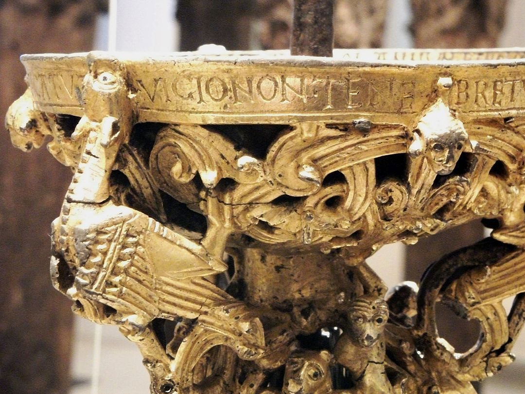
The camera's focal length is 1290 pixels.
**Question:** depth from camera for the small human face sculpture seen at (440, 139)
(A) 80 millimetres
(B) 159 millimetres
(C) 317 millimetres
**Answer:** C

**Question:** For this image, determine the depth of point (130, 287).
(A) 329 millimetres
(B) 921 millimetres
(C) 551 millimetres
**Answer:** A

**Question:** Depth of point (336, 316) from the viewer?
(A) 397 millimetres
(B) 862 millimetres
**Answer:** A

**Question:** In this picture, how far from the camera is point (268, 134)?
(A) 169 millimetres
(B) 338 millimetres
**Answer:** B

